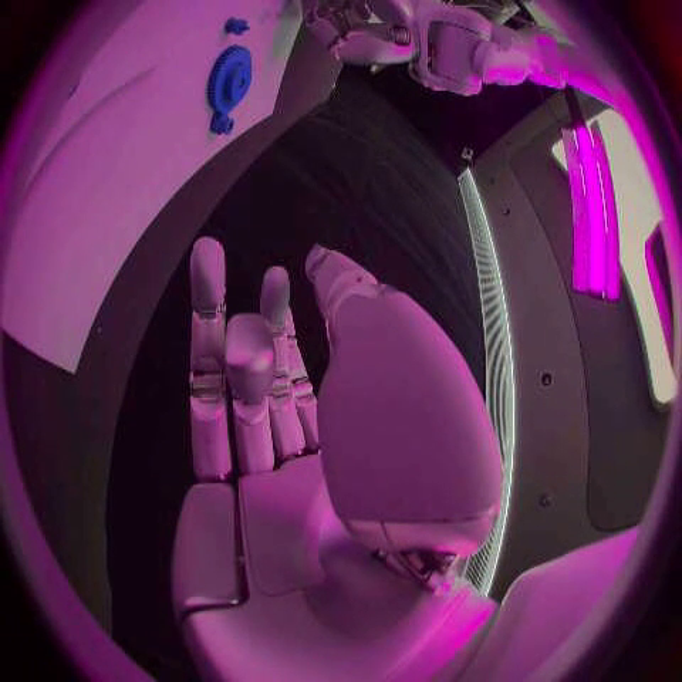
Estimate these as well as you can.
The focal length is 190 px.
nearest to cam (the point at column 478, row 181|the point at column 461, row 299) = the point at column 461, row 299
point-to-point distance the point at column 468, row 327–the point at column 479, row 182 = 5.9ft
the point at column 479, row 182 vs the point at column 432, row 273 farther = the point at column 479, row 182
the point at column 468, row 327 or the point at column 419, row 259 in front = the point at column 419, row 259
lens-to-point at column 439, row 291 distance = 4.0ft
